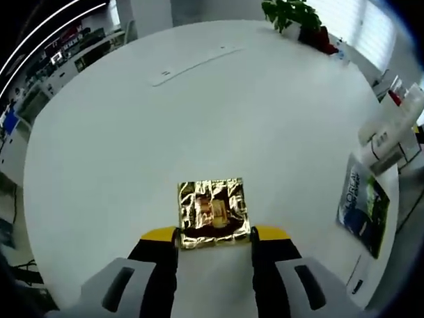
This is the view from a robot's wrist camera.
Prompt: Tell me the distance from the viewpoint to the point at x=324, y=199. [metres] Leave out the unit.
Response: 0.148

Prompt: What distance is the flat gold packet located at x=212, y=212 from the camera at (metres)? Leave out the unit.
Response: 0.143

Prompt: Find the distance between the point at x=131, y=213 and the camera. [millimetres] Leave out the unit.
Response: 147

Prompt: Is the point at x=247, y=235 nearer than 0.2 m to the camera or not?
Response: Yes

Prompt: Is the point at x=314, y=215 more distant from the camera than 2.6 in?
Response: Yes

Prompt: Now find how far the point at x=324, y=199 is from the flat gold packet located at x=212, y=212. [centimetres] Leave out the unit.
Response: 14.9

